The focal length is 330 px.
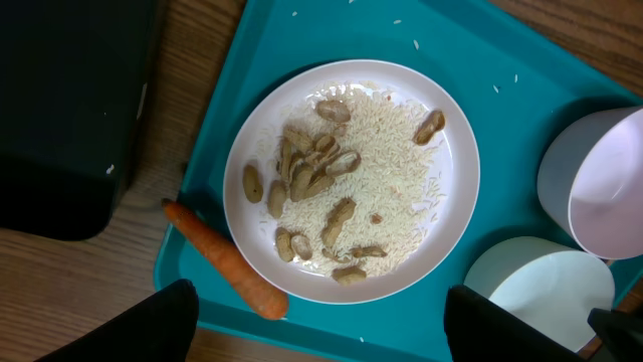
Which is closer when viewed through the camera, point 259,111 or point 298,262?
point 259,111

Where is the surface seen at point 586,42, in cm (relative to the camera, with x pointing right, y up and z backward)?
(19.8, 10.5, -24.3)

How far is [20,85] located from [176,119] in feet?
0.30

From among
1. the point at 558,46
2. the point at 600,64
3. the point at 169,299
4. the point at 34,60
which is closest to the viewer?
the point at 169,299

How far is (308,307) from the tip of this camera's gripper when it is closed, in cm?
20.6

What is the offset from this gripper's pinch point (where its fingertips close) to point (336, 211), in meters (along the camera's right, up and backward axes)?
(0.011, 0.012, -0.147)

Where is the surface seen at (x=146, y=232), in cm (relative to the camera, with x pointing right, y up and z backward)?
(-13.4, -3.8, -24.6)

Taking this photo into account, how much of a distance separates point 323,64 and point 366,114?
44 mm

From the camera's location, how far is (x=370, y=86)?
0.731 ft

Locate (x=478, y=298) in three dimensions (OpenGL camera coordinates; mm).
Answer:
(39, -29, -81)

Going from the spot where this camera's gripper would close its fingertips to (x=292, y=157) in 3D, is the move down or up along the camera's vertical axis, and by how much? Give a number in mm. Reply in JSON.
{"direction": "up", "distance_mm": 51}

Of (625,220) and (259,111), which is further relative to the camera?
(625,220)

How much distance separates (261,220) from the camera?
243 mm

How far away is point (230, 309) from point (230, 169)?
0.426 feet

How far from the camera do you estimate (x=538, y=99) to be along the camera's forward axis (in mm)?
248

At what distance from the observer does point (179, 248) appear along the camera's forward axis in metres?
0.25

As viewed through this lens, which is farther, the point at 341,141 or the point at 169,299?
the point at 341,141

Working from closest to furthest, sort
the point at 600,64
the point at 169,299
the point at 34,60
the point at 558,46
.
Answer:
the point at 169,299
the point at 34,60
the point at 558,46
the point at 600,64

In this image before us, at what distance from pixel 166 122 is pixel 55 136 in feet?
0.23

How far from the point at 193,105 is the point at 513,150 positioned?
24.6 centimetres

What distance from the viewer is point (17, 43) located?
0.19 meters

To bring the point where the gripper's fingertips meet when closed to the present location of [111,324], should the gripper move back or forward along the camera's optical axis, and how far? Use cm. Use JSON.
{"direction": "back", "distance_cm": 3.0}

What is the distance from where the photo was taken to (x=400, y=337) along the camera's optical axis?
313 millimetres

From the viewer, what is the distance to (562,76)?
239 millimetres

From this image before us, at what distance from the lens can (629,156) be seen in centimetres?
26.7

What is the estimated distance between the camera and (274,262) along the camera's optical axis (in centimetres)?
25.3

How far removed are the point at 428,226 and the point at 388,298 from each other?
0.08 meters
